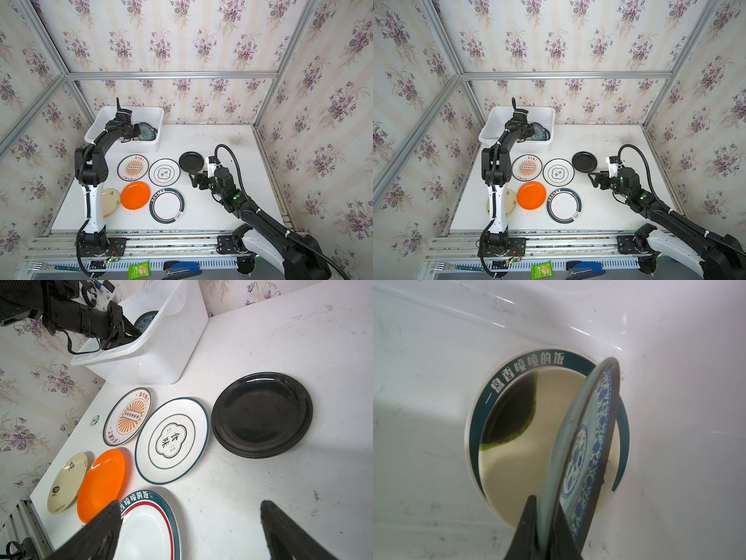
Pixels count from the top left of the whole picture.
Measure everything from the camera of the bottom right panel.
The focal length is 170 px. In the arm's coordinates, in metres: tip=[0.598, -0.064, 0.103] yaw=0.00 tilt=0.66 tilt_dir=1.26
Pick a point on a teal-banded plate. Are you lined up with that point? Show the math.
Teal-banded plate: at (476, 422)
Spot straight below the gripper: (523, 474)
Gap right in the picture: about -0.046 m
Gap up in the picture: about 0.050 m
Picture right, in the arm's axes = (cos(yaw), sin(yaw)) = (cos(0.00), sin(0.00)) = (1.000, 0.000)
Picture up, in the arm's axes = (-sin(yaw), cos(yaw)) = (0.000, 1.000)
Move = gap right * picture right + gap up * picture up = -0.046 * (1.000, 0.000) + 0.050 * (0.000, 1.000) = (-0.046, 0.050) m
Goal = tip + move = (0.598, -0.064) + (-0.046, 0.050) = (0.552, -0.014) m
Length of the move = sqrt((-0.046)^2 + 0.050^2) = 0.068 m
Lined up (within 0.02 m)? 0.068 >= 0.02, so no
